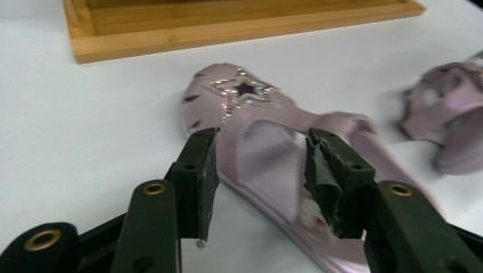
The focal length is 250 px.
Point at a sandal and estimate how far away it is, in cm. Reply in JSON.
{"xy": [441, 121], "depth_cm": 19.2}
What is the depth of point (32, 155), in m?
0.155
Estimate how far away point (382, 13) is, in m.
0.336
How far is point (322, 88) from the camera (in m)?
0.243
